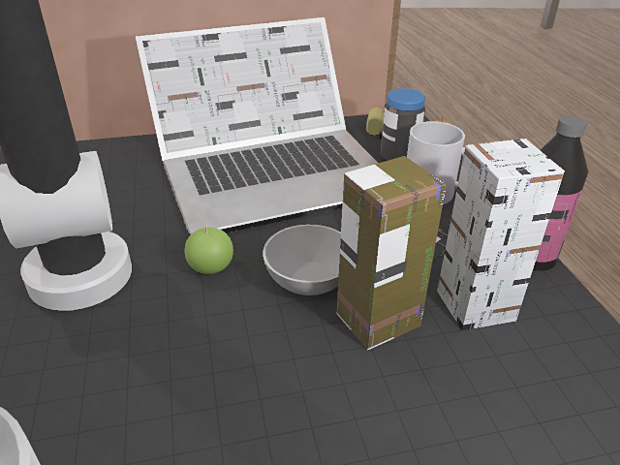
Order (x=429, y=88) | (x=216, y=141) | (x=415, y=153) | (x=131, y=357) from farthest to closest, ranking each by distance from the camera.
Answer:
(x=429, y=88)
(x=216, y=141)
(x=415, y=153)
(x=131, y=357)

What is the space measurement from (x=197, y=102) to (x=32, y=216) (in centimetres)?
41.5

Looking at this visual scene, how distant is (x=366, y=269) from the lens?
0.552 meters

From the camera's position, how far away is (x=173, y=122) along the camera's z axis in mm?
917

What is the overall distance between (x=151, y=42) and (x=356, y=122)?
1.286 feet

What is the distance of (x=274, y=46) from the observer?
0.968 m

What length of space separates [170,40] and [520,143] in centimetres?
60.7

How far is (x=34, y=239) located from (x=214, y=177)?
1.051 feet

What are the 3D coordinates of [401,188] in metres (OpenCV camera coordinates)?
(0.084, -0.041, 0.513)

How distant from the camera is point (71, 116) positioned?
118.7cm

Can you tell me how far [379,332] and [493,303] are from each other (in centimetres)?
13.2

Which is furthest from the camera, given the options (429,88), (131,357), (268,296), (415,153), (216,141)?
(429,88)

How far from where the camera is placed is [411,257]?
21.76 inches

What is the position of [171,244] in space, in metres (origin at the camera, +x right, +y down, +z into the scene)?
(-0.186, 0.016, 0.750)

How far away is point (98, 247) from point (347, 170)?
406mm

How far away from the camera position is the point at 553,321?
2.105ft

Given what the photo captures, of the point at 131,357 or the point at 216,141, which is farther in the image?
the point at 216,141

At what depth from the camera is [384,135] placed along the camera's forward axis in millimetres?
916

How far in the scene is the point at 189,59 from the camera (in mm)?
923

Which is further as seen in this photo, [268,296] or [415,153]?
[415,153]

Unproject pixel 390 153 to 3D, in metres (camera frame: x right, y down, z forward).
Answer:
(0.134, -0.130, 0.919)

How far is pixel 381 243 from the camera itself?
51.8cm

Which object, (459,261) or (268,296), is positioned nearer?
(459,261)
